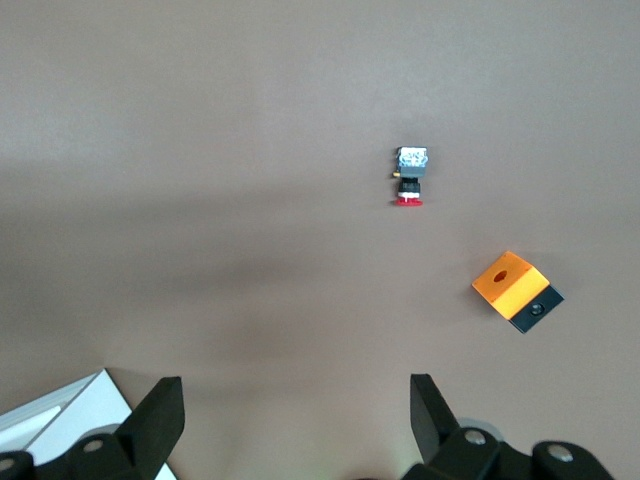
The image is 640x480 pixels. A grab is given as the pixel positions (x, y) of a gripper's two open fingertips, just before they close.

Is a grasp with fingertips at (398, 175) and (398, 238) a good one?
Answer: No

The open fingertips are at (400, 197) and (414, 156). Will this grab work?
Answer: No

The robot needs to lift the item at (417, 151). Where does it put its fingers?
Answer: [[386, 176], [428, 177]]

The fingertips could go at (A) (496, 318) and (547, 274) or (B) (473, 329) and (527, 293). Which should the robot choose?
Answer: A

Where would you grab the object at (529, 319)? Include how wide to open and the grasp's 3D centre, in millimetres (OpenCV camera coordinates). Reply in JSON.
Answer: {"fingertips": [[494, 314], [540, 268]], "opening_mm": 86, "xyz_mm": [265, 69, 525]}

